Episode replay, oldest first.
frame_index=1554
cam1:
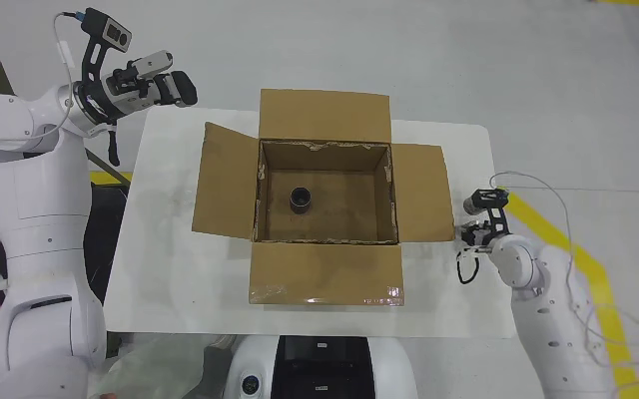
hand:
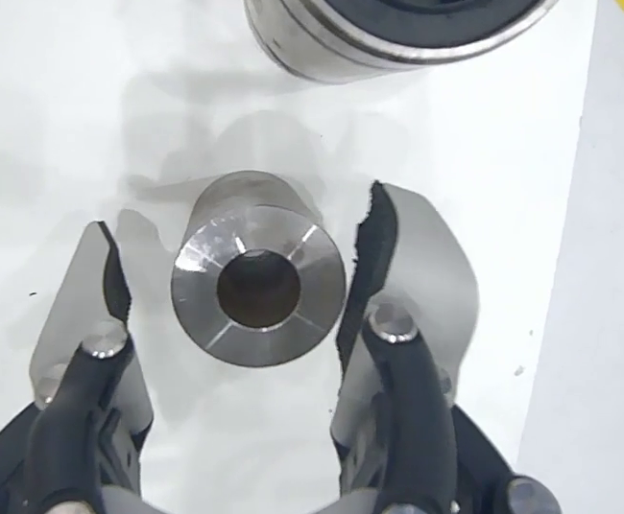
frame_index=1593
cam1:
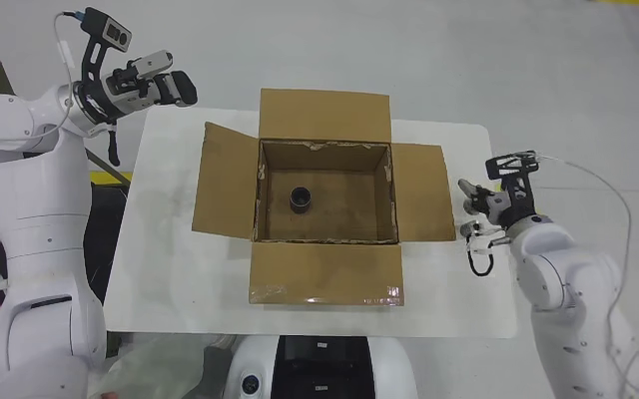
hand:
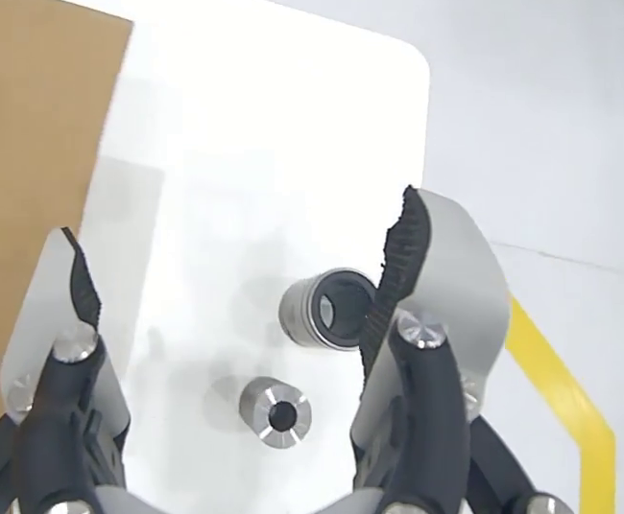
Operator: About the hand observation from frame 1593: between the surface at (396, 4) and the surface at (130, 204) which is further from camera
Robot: The surface at (396, 4).
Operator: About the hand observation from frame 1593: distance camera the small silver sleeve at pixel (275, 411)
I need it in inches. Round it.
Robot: 12 inches.
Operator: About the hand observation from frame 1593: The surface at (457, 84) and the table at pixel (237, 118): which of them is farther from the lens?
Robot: The surface at (457, 84).
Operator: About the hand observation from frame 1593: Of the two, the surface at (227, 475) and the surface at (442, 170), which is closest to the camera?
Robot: The surface at (227, 475).
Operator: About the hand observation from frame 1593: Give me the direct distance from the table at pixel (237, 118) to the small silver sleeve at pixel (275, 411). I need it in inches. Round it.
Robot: 9 inches.
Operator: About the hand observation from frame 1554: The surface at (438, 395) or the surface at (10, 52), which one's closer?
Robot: The surface at (438, 395).
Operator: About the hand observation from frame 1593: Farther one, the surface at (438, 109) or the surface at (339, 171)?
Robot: The surface at (438, 109).
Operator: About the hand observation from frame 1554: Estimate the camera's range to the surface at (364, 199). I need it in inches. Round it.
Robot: 6 inches.
